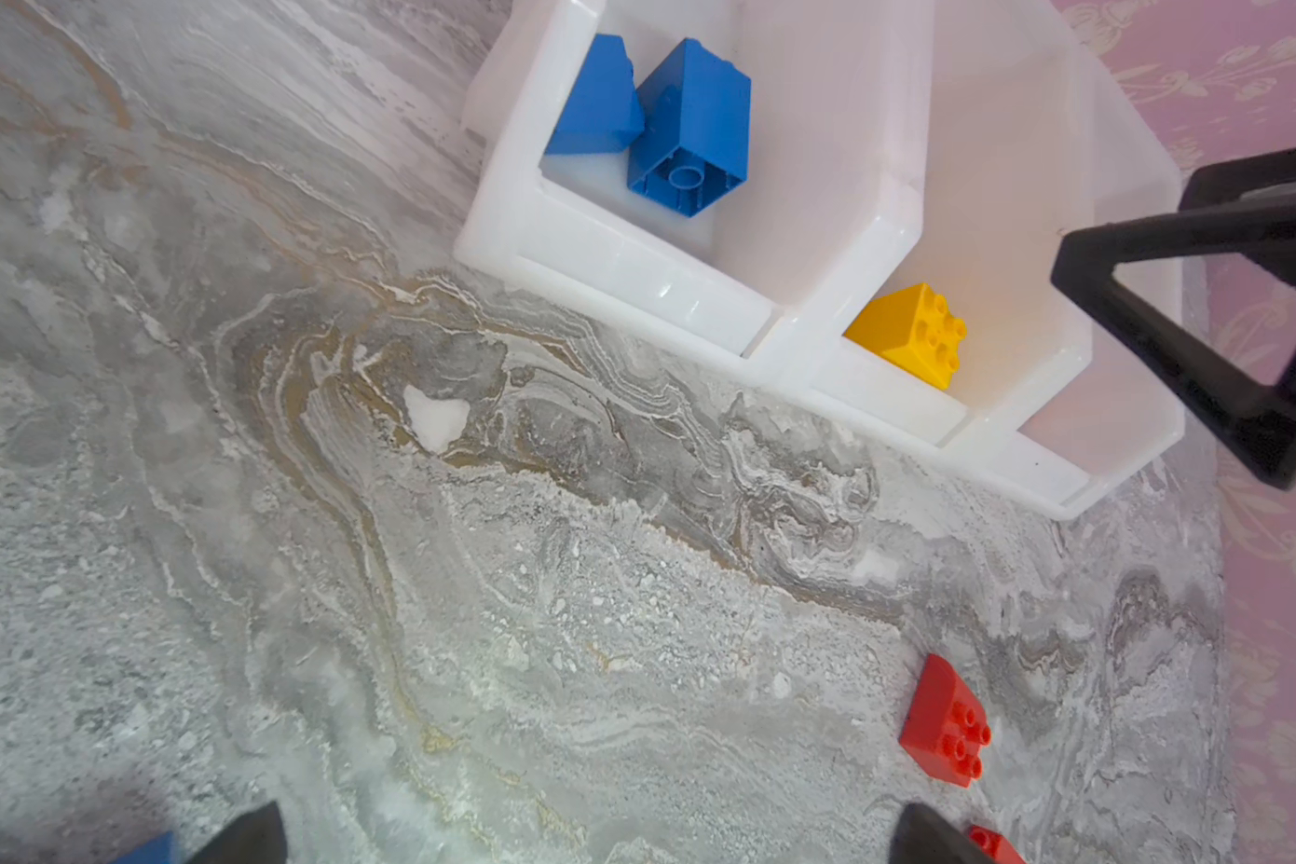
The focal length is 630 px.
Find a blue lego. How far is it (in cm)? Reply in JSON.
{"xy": [690, 152], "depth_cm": 21.6}
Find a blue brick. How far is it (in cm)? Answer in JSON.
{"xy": [604, 116], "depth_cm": 21.5}
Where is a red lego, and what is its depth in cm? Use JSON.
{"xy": [945, 734], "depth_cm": 29.6}
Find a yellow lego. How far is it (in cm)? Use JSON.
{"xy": [907, 326], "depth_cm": 26.6}
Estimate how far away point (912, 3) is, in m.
0.21
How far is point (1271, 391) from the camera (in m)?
0.15
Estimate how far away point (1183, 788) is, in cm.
48.4
